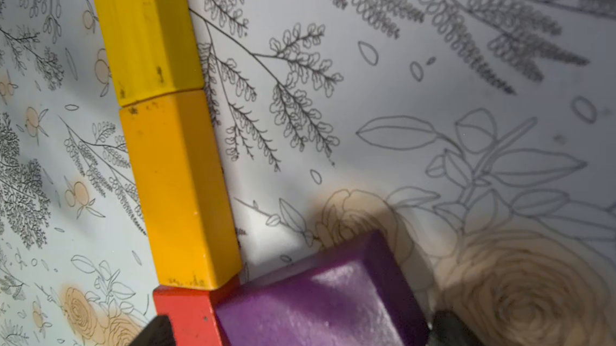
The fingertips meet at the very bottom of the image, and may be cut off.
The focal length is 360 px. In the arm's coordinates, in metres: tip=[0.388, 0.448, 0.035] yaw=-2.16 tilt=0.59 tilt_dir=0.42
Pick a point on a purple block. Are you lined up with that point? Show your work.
Purple block: pixel (324, 311)
Spot straight below the gripper: (310, 323)
Offset right in the image ~ 0.004 m
Offset up in the image ~ 0.005 m
Image right, in the arm's axes = (cos(yaw), sin(yaw)) = (cos(-2.16), sin(-2.16)) = (-0.556, -0.831)
Image up, in the arm's axes = (-sin(yaw), cos(yaw)) = (0.831, -0.556)
Move = offset right * image right + offset up * image up = 0.004 * (-0.556, -0.831) + 0.005 * (0.831, -0.556) = (0.002, -0.006) m
Goal = tip + move = (0.388, 0.448) + (0.002, -0.006) = (0.390, 0.442) m
Length of the move = sqrt(0.002**2 + (-0.006)**2) = 0.006 m
Lined up (within 0.02 m)? 0.006 < 0.02, so yes
